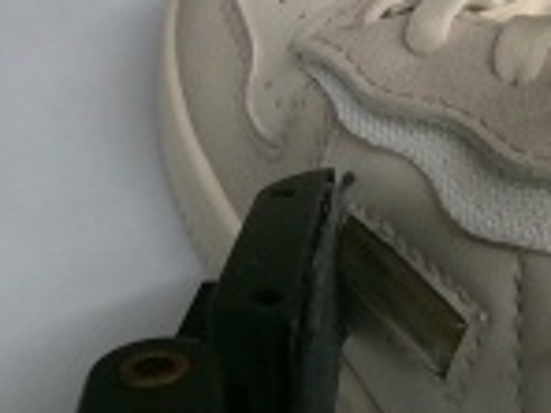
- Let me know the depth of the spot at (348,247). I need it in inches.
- roughly 3.8 inches
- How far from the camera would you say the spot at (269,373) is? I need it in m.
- roughly 0.074 meters
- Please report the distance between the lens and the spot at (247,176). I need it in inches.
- roughly 4.6 inches
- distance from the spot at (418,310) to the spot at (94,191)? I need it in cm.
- roughly 8.0 centimeters
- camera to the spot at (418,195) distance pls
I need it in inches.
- roughly 3.4 inches
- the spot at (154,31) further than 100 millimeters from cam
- yes
